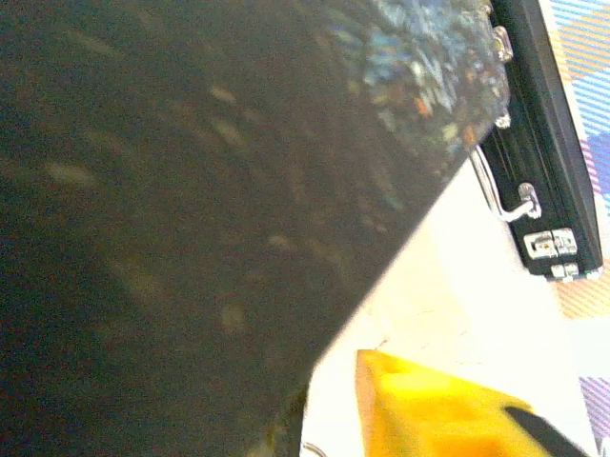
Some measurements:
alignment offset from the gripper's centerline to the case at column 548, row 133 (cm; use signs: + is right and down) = (21.7, -0.6)
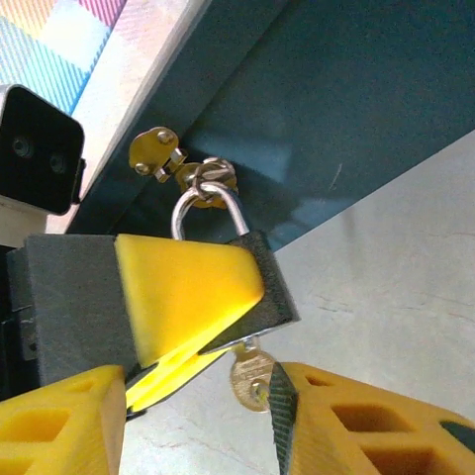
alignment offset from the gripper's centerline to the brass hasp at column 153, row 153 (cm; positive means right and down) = (-1.4, -4.2)
